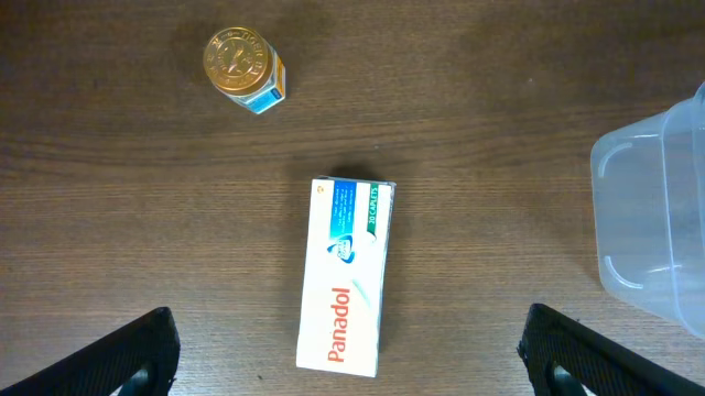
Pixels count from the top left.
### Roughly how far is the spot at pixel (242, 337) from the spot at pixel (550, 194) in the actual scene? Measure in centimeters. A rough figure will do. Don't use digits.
Twenty-four centimetres

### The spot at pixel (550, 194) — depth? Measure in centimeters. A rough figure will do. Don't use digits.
Twenty-five centimetres

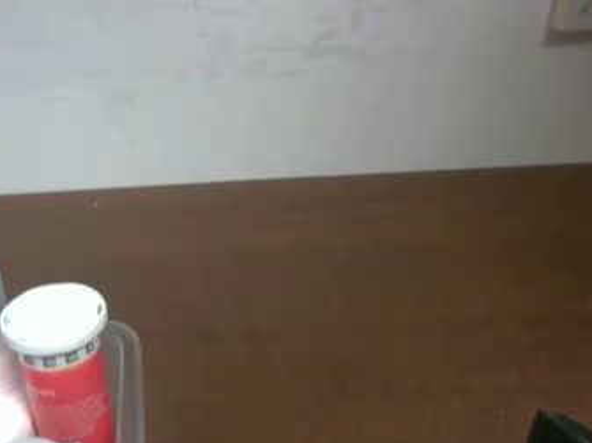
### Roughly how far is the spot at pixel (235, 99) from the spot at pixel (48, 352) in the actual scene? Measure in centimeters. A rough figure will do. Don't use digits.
Forty-seven centimetres

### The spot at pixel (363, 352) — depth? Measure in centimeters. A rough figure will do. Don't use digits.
Thirty-eight centimetres

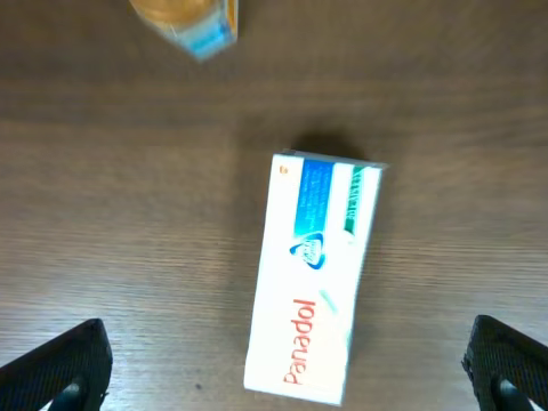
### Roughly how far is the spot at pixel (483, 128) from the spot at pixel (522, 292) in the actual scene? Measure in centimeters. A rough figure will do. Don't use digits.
Nine centimetres

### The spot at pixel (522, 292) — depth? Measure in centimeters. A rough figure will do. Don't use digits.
Twenty centimetres

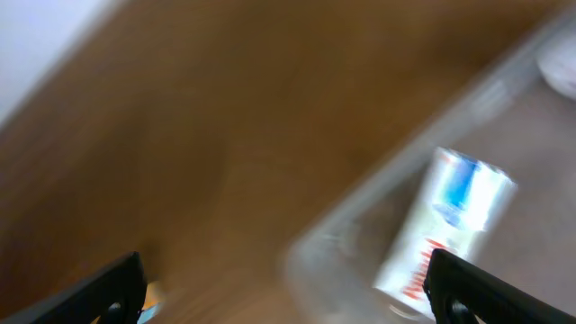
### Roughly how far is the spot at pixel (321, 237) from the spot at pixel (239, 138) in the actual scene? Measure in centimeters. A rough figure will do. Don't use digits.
Fourteen centimetres

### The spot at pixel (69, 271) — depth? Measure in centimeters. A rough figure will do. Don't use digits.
Thirty-nine centimetres

